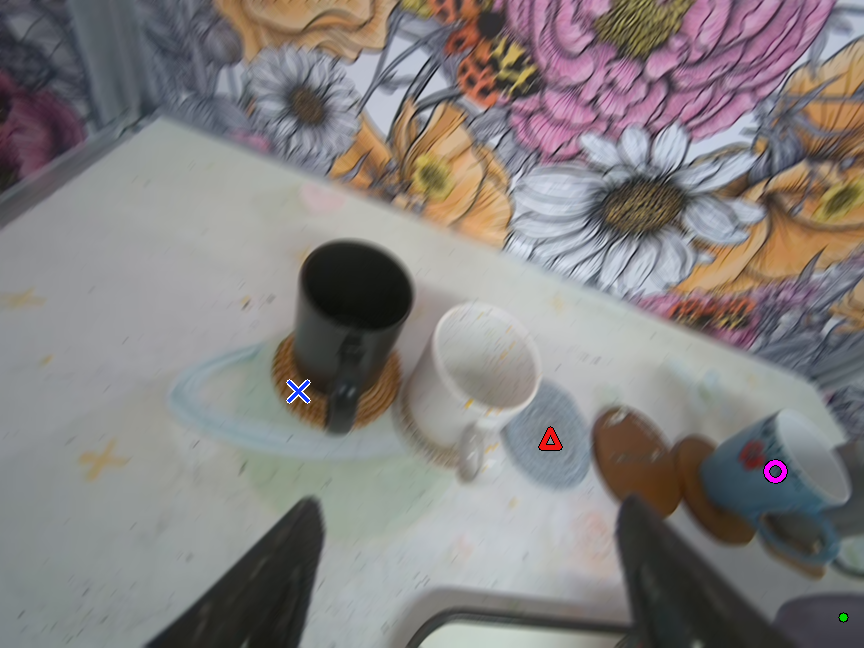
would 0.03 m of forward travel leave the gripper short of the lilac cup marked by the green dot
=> yes
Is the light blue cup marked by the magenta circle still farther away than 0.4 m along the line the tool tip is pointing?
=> no
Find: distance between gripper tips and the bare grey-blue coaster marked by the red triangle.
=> 0.30 m
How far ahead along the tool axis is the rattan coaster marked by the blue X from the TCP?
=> 0.18 m
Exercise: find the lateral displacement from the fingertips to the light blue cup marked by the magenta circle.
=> 0.29 m to the right
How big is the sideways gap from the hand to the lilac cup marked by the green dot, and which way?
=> 0.23 m to the right
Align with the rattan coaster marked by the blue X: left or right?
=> left
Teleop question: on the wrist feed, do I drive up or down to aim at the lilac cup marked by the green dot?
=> down
